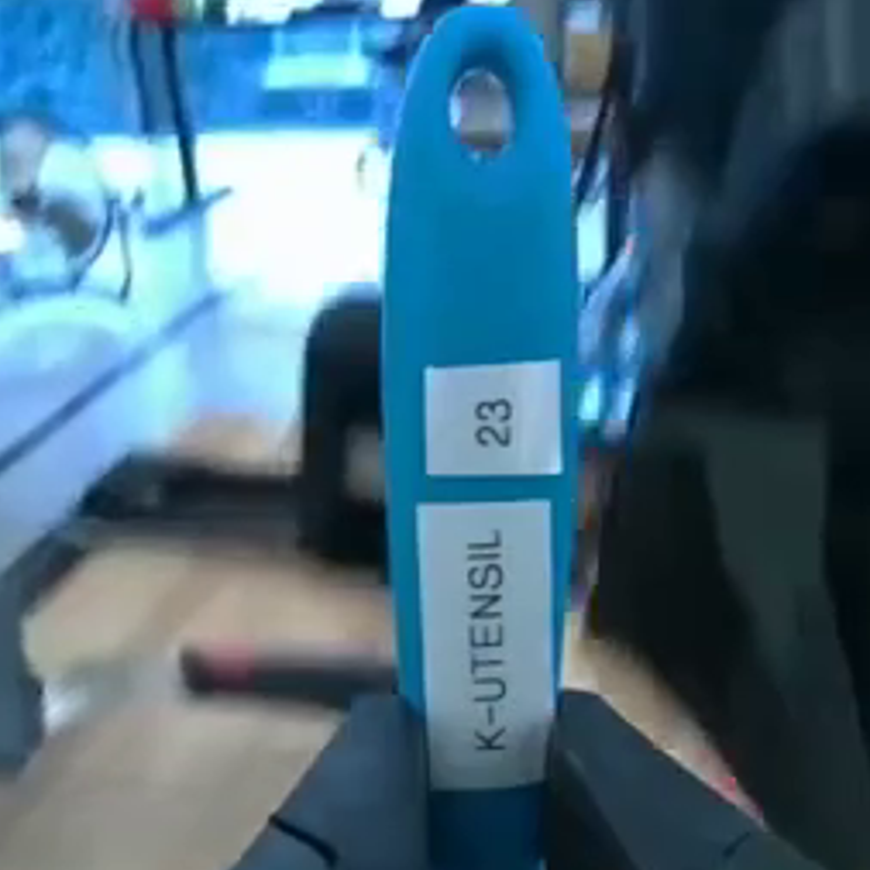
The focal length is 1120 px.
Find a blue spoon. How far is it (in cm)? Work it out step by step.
Pixel: (479, 441)
Endpoints: (393, 584), (565, 584)
Span in the image = 565 − 393 = 172 px
True span ≈ 1.5 cm
Distance = focal length × true span ÷ span in the image = 1120 × 1.5 ÷ 172 = 9.8 cm
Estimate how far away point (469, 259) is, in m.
0.091
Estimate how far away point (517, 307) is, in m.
0.092
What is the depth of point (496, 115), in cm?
9.1
